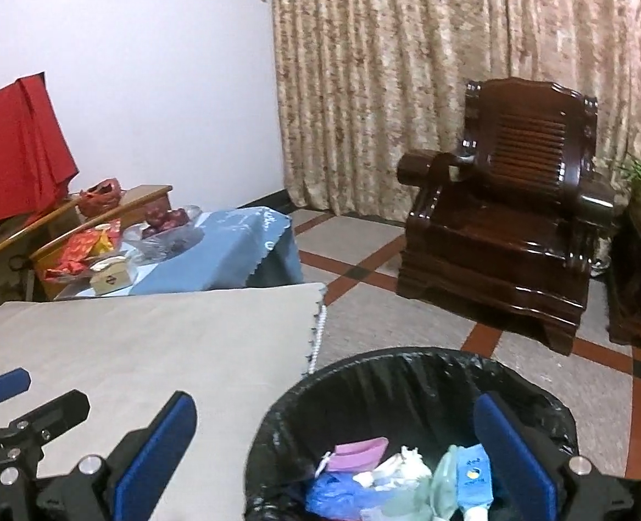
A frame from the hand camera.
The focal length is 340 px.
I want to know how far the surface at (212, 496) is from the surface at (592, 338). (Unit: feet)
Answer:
About 4.7 feet.
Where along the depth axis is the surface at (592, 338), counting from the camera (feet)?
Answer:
The depth is 3.3 feet.
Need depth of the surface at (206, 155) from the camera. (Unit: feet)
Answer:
Its depth is about 7.2 feet.
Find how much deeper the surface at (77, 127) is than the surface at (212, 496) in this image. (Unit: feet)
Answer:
About 3.8 feet.
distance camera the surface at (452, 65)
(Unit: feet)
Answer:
Depth: 5.2 feet.
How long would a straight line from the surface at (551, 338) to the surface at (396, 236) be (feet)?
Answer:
Around 4.0 feet, point to point.
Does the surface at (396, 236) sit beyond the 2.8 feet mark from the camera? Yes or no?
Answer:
yes
